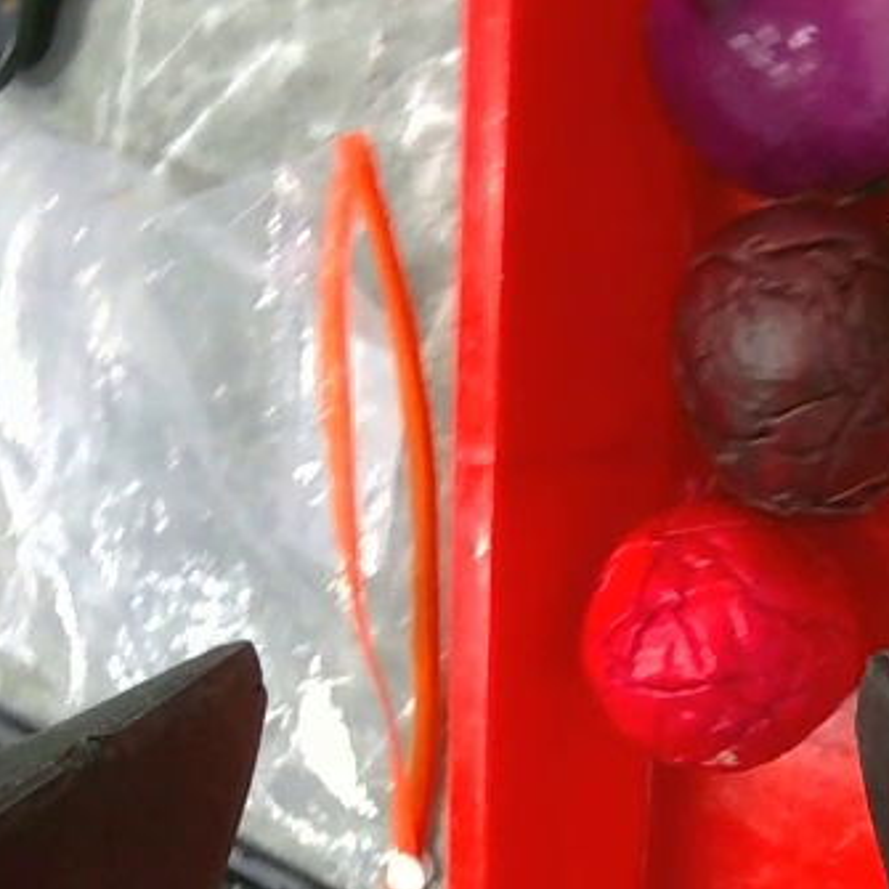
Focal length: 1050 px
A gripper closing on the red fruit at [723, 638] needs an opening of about 0.07 m.
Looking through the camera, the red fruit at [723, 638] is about 0.23 m away.
